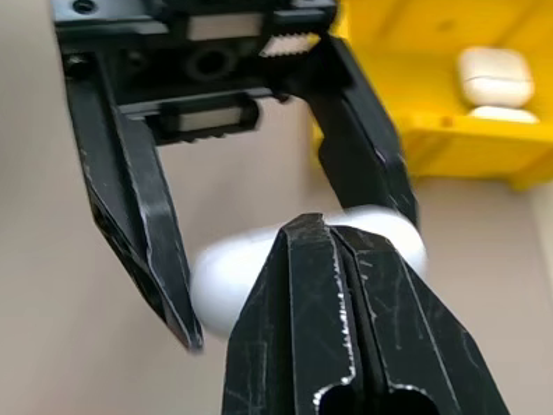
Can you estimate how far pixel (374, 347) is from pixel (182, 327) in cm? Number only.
6.8
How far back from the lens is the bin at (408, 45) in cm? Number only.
37.0
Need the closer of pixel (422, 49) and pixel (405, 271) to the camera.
pixel (405, 271)
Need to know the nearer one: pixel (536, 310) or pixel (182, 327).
pixel (182, 327)
